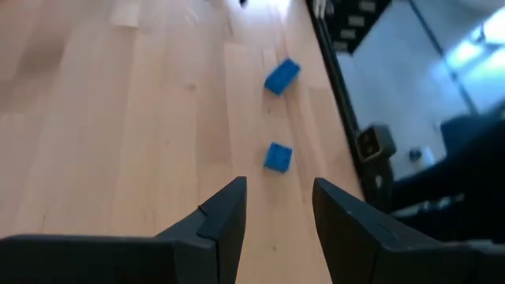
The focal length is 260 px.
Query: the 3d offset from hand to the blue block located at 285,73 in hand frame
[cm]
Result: That's 3.9 centimeters to the right, 2.1 centimeters up and 34.5 centimeters forward.
